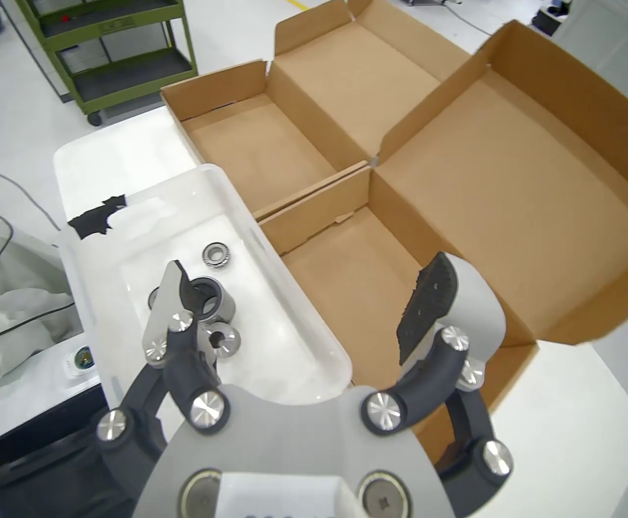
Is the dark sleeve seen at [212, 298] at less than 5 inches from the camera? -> No
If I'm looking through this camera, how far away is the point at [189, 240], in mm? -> Roughly 354 millimetres
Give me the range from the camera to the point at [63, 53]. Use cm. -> Roughly 109.2 centimetres
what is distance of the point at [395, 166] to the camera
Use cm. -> Roughly 33.4 centimetres
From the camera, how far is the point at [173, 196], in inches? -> Roughly 11.8 inches
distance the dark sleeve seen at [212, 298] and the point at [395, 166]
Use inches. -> Roughly 12.0 inches
